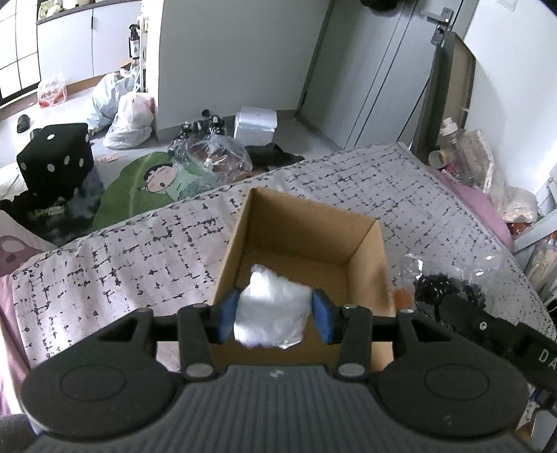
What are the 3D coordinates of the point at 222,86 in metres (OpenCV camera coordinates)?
(-0.270, -0.742, 1.148)

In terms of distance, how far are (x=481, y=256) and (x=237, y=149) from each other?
982mm

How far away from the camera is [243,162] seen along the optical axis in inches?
42.75

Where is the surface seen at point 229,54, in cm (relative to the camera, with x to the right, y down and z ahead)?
(-22.2, -85.5, 102.1)

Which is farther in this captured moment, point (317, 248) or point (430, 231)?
point (430, 231)

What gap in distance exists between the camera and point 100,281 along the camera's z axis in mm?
251

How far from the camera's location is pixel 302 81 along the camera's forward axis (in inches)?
55.09

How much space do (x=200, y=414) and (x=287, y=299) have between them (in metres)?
0.088

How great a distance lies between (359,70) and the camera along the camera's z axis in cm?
111.1

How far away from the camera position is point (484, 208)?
21.70 inches

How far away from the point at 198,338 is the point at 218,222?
11.09 inches

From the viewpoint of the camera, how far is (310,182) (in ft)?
1.446

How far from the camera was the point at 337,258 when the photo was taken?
0.331 metres

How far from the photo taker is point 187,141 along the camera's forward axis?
1.005m

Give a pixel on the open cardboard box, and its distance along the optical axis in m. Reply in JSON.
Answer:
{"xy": [368, 264], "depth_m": 0.274}

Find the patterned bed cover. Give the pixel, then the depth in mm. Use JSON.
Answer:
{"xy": [139, 251], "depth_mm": 287}

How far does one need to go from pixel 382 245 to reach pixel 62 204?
111.5 centimetres

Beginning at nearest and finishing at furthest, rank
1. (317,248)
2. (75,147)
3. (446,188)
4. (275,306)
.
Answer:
(275,306) → (317,248) → (446,188) → (75,147)

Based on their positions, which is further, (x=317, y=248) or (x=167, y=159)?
(x=167, y=159)
